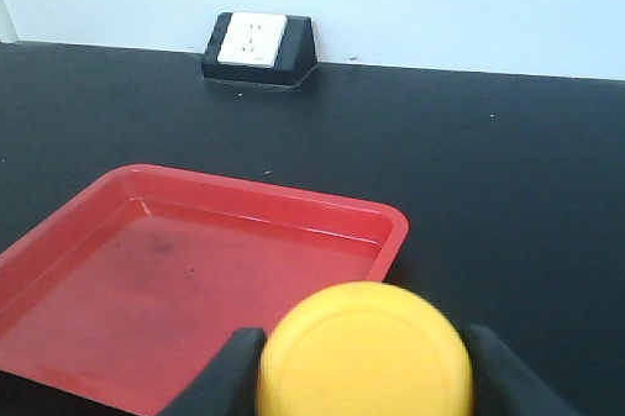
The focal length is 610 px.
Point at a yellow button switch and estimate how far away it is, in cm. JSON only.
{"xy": [366, 382], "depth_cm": 10.3}
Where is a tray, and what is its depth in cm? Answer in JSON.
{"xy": [116, 299], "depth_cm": 52.3}
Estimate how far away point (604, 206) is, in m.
0.59
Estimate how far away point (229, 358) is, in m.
0.10
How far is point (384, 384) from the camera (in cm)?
9.3
